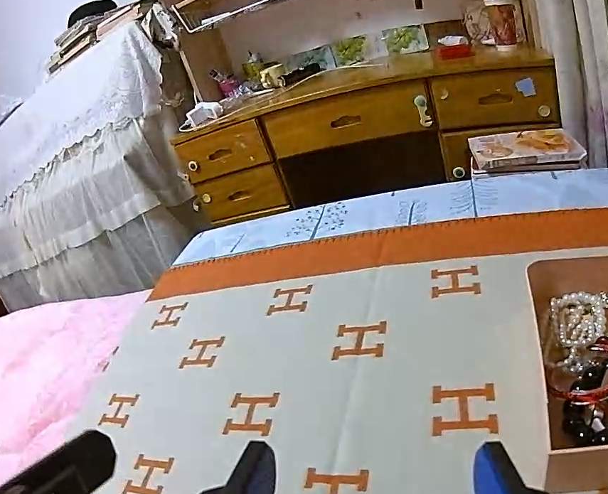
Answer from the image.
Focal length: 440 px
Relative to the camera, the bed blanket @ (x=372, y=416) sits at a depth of 29.7 cm.
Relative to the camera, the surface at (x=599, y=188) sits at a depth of 45.6 cm.
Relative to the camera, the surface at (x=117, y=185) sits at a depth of 146.1 cm.
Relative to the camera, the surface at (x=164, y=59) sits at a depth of 146.6 cm.
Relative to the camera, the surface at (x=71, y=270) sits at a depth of 173.8 cm.
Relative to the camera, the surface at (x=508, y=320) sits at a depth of 32.7 cm.
